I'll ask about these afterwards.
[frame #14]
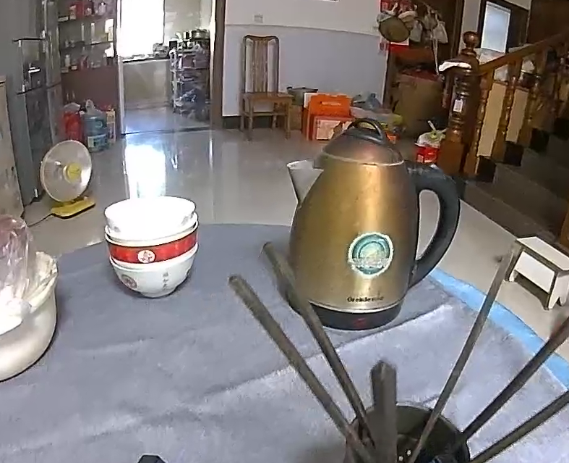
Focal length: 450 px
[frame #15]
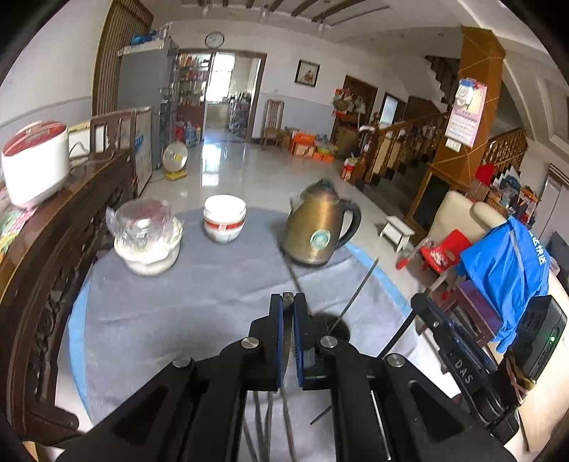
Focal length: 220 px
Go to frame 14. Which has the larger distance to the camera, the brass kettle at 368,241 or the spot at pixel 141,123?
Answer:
spot at pixel 141,123
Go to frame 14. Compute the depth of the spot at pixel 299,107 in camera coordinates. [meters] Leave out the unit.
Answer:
4.5
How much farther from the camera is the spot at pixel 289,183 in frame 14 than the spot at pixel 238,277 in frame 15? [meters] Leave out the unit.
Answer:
2.5
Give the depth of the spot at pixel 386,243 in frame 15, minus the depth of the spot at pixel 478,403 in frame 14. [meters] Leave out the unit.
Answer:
1.6
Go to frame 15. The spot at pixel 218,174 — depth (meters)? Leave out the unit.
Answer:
2.6
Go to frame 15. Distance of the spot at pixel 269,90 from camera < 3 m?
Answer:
No
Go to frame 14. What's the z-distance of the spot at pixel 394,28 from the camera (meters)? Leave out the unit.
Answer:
4.6
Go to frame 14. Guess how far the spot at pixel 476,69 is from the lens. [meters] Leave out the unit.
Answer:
2.8
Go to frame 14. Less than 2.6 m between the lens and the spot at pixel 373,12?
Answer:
No
